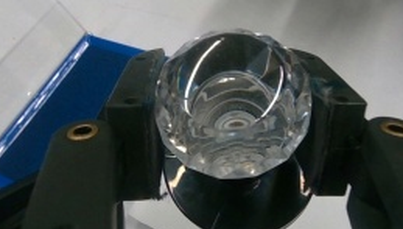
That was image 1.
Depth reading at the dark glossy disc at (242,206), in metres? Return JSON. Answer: {"answer_m": 0.099}
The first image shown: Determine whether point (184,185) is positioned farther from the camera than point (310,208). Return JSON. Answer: {"answer": false}
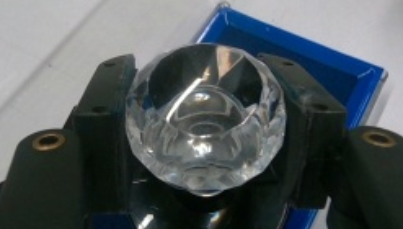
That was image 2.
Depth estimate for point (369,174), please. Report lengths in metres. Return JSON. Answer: {"answer_m": 0.069}
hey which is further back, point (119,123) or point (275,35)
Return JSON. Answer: {"answer": "point (275,35)"}
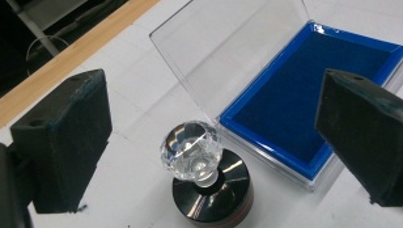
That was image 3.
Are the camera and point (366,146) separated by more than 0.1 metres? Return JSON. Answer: {"answer": false}
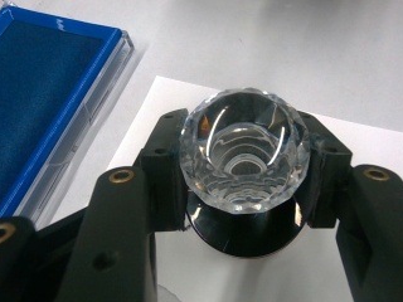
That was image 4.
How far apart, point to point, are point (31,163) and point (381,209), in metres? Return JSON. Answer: {"answer_m": 0.141}
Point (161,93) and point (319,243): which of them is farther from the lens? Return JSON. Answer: {"answer": "point (161,93)"}
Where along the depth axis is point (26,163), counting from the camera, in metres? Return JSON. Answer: {"answer_m": 0.134}
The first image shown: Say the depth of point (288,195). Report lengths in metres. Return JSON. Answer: {"answer_m": 0.099}
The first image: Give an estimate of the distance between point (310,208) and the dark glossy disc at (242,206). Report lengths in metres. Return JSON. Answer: {"answer_m": 0.119}
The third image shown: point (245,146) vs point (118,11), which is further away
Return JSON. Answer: {"answer": "point (118,11)"}
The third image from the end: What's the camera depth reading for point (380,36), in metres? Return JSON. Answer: {"answer_m": 0.189}
